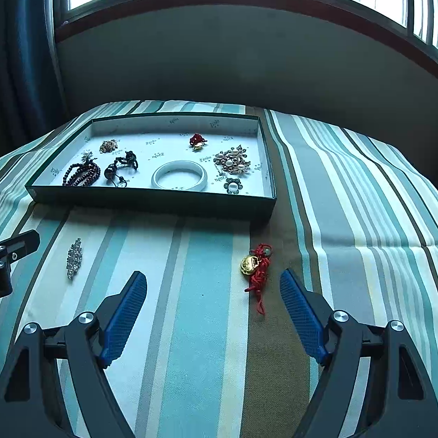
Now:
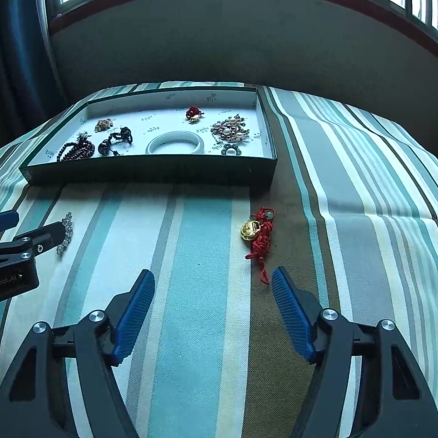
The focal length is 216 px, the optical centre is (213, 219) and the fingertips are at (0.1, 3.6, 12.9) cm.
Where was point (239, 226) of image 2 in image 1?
[239, 261]
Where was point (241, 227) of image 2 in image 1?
[241, 262]
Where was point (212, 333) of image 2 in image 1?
[214, 356]
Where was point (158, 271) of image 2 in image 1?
[166, 300]
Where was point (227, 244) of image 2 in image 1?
[228, 277]
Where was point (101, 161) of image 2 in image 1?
[108, 190]
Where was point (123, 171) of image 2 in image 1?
[130, 201]
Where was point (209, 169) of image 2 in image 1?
[212, 206]
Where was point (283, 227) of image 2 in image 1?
[279, 262]
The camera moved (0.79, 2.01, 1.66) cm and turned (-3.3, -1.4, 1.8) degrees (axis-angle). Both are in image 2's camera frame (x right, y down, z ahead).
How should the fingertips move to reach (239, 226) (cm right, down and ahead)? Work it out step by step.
In image 1: (239, 261)
Lens distortion: small
With the camera's turn undone = (239, 261) rotated by (3.3, 1.4, -1.8) degrees = (245, 247)
Shift in y = 247 - 226 = 21 px
Pixels from centre = 247 - 219 = 28 px
Depth = (focal length · move down - pixels from centre · move ahead) / shift = (216 · 2.01 - 28 · 1.66) / 21 = (434.16 - 46.48) / 21 = 387.68 / 21 = 18.5 cm
Right of the camera = (x - centre x) · depth / focal length = (239 - 213) · 18.5 / 216 = 2.2 cm
Down from the camera = (y - centre y) · depth / focal length = (226 - 219) · 18.5 / 216 = 0.6 cm
Offset = (right, down, depth) - fingertips = (2.2, 0.6, 18.5) - (0.1, 3.6, 12.9) = (2.1, -3.0, 5.6) cm
Between the fingers? no
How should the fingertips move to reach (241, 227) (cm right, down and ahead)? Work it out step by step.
In image 1: (241, 262)
Lens distortion: small
With the camera's turn undone = (241, 262) rotated by (3.3, 1.4, -1.8) degrees = (247, 248)
Shift in y = 248 - 227 = 21 px
Pixels from centre = 248 - 219 = 29 px
Depth = (focal length · move down - pixels from centre · move ahead) / shift = (216 · 2.01 - 29 · 1.66) / 21 = (434.16 - 48.14) / 21 = 386.02 / 21 = 18.4 cm
Right of the camera = (x - centre x) · depth / focal length = (241 - 213) · 18.4 / 216 = 2.4 cm
Down from the camera = (y - centre y) · depth / focal length = (227 - 219) · 18.4 / 216 = 0.7 cm
Offset = (right, down, depth) - fingertips = (2.4, 0.7, 18.4) - (0.1, 3.6, 12.9) = (2.3, -2.9, 5.5) cm
Between the fingers? no
